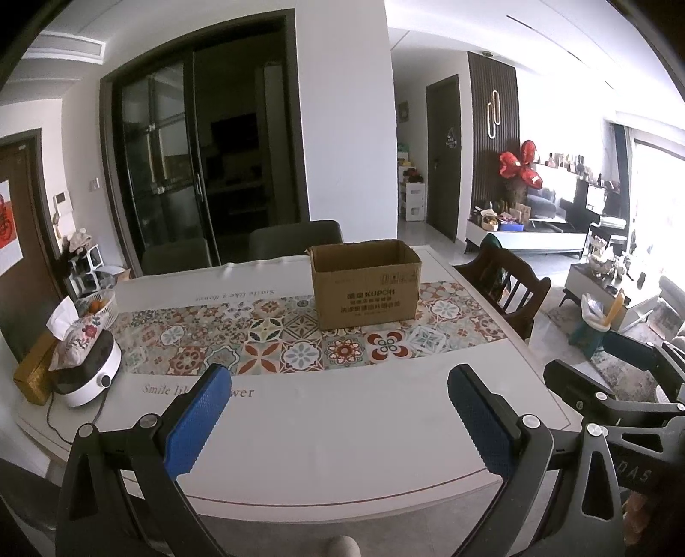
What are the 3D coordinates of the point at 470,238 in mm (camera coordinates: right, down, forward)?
(1402, -571, 2535)

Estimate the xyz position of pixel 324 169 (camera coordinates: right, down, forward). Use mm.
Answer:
(-91, -751, 1502)

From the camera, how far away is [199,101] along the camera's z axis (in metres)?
1.27

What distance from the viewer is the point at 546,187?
7.494 feet

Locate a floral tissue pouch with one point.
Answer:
(75,338)

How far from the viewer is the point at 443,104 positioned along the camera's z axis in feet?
8.23

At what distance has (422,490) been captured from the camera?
0.27m

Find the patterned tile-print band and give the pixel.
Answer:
[273,343]

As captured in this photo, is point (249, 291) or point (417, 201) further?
point (417, 201)

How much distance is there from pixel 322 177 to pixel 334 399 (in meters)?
1.42

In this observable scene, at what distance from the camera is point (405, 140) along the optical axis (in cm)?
381.5

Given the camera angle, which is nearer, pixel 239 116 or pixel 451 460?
pixel 451 460

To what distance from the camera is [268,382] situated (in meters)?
0.47

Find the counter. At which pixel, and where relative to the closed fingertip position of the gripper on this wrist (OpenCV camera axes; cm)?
[333,423], offset (-0.9, 17.7, 25.3)

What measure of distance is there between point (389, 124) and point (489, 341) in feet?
4.76

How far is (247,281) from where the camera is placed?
0.83 metres

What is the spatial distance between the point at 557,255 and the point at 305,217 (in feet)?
10.51

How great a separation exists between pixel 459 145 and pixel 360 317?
287.0 cm

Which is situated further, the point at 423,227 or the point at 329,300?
the point at 423,227

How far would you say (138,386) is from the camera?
0.43 m
